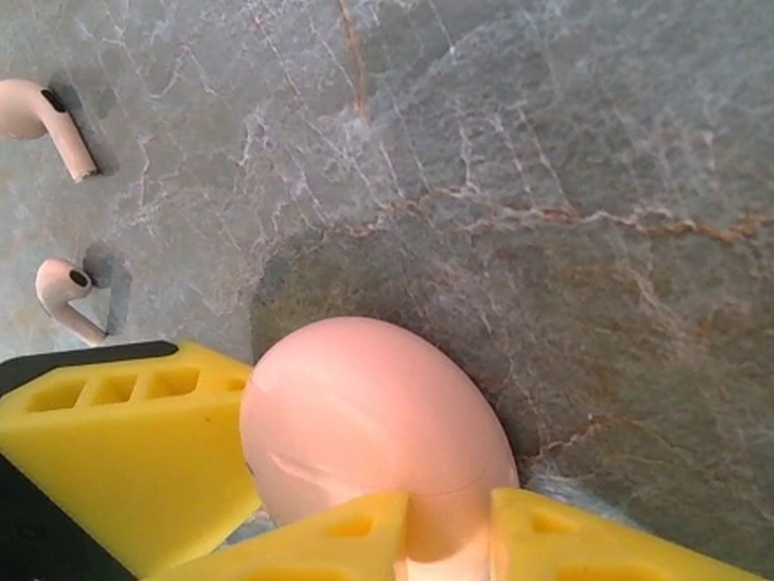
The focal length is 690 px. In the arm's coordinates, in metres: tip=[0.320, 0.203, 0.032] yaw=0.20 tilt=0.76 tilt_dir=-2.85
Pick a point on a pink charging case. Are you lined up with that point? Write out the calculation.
Pink charging case: at (366, 433)
Where the gripper would land, going straight down: (457, 516)
Offset right in the image: about -0.014 m
Offset up in the image: about 0.009 m
Image right, in the arm's axes = (cos(yaw), sin(yaw)) = (cos(0.20), sin(0.20)) = (0.980, 0.199)
Image up, in the arm's axes = (-sin(yaw), cos(yaw)) = (-0.199, 0.980)
Move = offset right * image right + offset up * image up = -0.014 * (0.980, 0.199) + 0.009 * (-0.199, 0.980) = (-0.016, 0.006) m
Target = tip + move = (0.320, 0.203) + (-0.016, 0.006) = (0.304, 0.209) m
Distance to move = sqrt((-0.016)^2 + 0.006^2) = 0.017 m
Lined up (within 0.02 m)? 0.017 < 0.02, so yes
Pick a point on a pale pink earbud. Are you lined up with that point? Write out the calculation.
Pale pink earbud: at (37, 115)
Where the gripper would land, going straight down: (457, 516)
Offset right in the image: about -0.146 m
Offset up in the image: about 0.025 m
Image right, in the arm's axes = (cos(yaw), sin(yaw)) = (cos(0.20), sin(0.20)) = (0.980, 0.199)
Image up, in the arm's axes = (-sin(yaw), cos(yaw)) = (-0.199, 0.980)
Move = offset right * image right + offset up * image up = -0.146 * (0.980, 0.199) + 0.025 * (-0.199, 0.980) = (-0.148, -0.005) m
Target = tip + move = (0.320, 0.203) + (-0.148, -0.005) = (0.172, 0.198) m
Distance to move = sqrt((-0.148)^2 + (-0.005)^2) = 0.148 m
Lined up (within 0.02 m)? 0.148 >= 0.02, so no
